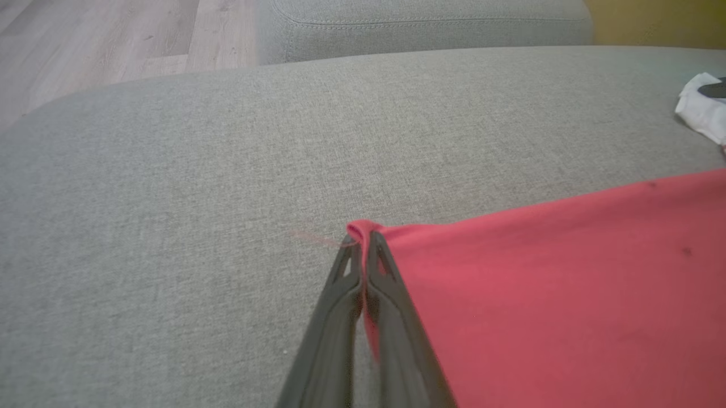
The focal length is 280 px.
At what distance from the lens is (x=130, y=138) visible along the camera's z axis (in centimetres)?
17.5

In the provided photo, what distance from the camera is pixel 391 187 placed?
5.98 inches

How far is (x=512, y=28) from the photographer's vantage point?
0.402m

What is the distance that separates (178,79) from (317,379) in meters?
0.267

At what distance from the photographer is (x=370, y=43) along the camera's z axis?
36.8 centimetres

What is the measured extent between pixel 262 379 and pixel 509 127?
197 mm

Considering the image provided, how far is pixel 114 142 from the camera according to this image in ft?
0.570

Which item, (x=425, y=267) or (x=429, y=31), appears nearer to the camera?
(x=425, y=267)

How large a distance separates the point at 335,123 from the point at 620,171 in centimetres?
17.9

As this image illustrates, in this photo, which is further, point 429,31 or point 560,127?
point 429,31

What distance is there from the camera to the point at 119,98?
206mm

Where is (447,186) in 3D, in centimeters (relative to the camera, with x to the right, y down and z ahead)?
(4.7, -1.6, 15.3)

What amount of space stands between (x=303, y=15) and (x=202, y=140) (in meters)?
0.285

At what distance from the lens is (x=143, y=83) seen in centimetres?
22.1

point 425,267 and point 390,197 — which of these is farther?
point 390,197

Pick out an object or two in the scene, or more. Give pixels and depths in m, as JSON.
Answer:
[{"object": "wooden floor", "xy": [102, 39], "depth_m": 0.919}]

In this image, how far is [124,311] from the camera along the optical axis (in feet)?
0.378

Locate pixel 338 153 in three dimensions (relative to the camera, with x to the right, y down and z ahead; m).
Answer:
(-0.014, -0.037, 0.166)
